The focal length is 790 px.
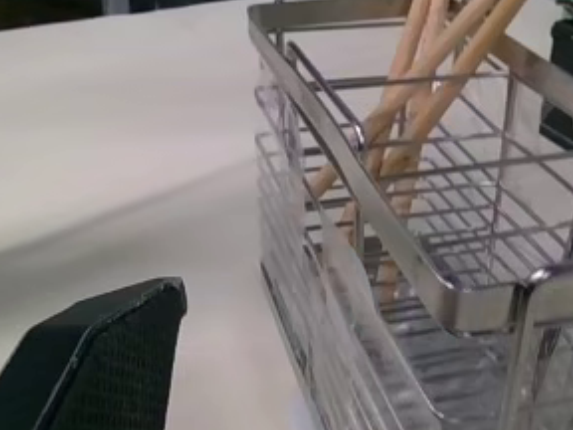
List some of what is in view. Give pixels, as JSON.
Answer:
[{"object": "basket", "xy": [468, 383]}]

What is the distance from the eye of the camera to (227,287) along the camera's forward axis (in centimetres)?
40.2

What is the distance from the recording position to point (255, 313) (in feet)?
1.26

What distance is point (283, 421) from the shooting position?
31.7 centimetres

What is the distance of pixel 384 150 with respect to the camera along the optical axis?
306 millimetres

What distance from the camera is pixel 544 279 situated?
0.15m

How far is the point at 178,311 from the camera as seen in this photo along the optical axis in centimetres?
10.1

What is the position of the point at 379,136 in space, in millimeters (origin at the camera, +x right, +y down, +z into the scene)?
(36, -30, 306)

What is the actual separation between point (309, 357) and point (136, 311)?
225mm

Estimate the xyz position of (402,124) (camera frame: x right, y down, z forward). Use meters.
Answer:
(0.046, -0.035, 0.312)

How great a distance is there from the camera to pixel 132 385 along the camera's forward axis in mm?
82

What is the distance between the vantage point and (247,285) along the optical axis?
404mm
